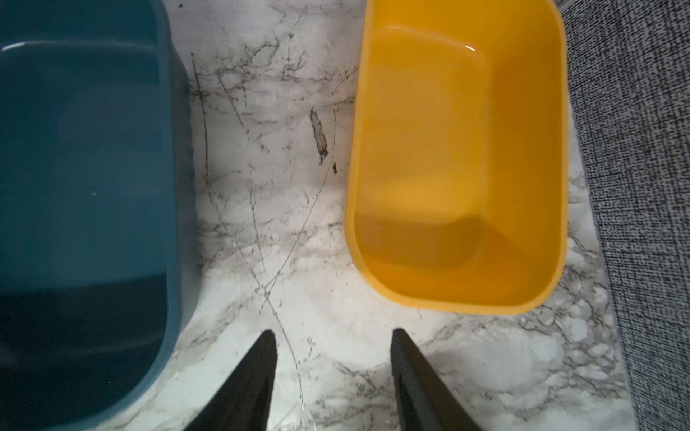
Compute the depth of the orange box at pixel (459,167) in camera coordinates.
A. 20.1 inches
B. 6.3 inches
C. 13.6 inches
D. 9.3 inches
D.
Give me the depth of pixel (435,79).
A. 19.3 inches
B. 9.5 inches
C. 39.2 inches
B.
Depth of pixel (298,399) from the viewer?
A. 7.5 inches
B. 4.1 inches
A.
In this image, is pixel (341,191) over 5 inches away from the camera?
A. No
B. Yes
B.
